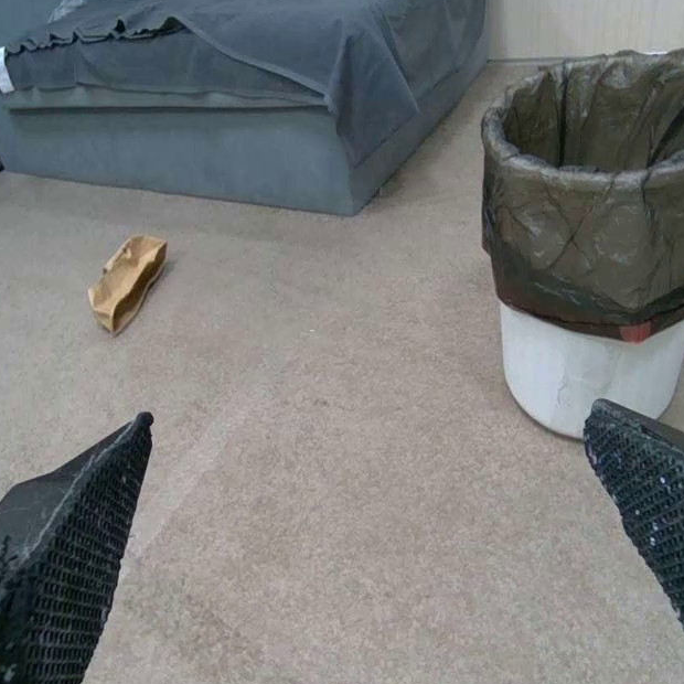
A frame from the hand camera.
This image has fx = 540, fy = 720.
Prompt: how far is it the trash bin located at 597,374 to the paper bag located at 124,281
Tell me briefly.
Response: It's about 0.854 m.

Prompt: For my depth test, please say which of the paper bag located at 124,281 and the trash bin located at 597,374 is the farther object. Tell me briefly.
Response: Probably the paper bag.

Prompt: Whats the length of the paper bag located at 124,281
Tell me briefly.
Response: My estimate is 0.189 m.

